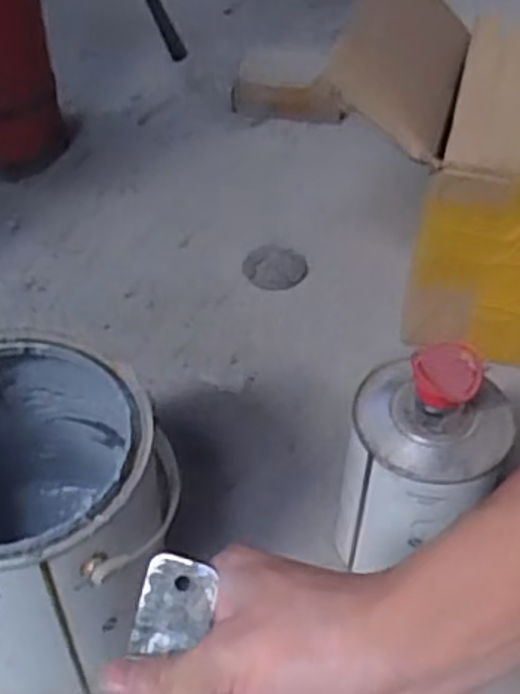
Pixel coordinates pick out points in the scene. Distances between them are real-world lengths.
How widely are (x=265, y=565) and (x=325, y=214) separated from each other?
57.9cm

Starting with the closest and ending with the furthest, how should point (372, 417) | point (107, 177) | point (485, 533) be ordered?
point (485, 533), point (372, 417), point (107, 177)

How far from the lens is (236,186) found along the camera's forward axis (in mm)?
909

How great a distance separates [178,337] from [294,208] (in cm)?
19.8

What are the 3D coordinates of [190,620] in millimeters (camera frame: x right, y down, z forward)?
(-30, 116, 360)

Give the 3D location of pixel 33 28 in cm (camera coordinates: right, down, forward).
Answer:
(-22.6, -31.4, 86.5)

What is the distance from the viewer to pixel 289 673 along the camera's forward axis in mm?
314

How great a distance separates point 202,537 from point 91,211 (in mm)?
410

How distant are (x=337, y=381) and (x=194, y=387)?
0.124 m

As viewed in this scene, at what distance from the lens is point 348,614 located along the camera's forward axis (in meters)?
0.315

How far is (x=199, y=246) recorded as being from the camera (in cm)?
87.4

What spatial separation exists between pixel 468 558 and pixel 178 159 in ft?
2.400

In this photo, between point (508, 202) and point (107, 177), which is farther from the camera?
point (107, 177)

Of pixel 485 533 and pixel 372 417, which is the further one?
pixel 372 417

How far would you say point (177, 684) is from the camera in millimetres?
333

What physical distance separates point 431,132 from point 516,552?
0.441 metres

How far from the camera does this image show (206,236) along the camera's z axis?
88.0 cm

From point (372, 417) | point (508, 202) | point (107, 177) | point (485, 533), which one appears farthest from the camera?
point (107, 177)

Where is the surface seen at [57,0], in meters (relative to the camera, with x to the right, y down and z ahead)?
(-0.260, -0.439, 1.115)

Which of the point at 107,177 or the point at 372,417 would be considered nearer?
the point at 372,417

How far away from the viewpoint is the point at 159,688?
337 mm

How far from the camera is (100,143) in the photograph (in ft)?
3.211

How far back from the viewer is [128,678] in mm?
343
